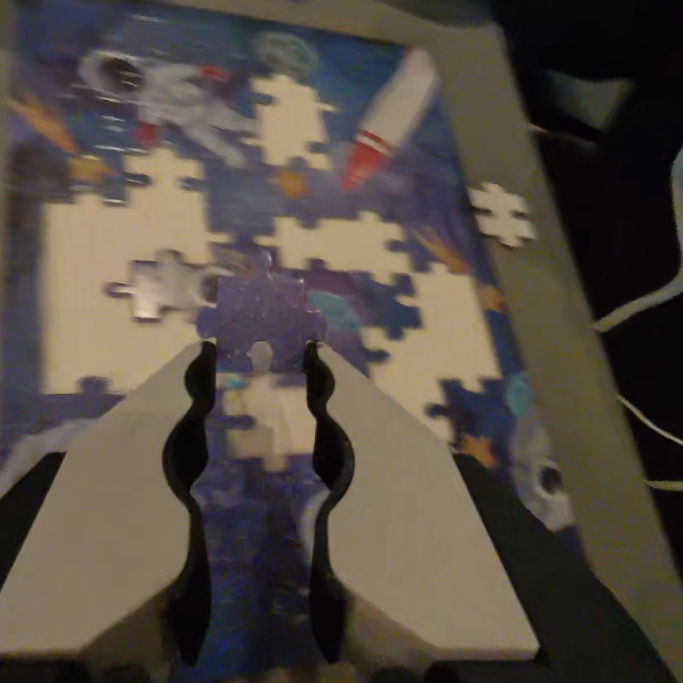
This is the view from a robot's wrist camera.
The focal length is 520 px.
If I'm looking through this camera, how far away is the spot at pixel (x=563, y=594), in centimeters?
7.2 centimeters or so.
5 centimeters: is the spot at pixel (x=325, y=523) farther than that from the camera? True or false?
True
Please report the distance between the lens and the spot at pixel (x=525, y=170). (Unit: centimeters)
31.6 centimeters.
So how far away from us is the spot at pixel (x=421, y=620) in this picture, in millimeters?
65 millimeters, roughly.
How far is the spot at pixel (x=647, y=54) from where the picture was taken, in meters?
That's 0.382 meters.
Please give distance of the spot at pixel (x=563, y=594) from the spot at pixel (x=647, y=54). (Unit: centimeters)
Around 40.4 centimeters, point to point.
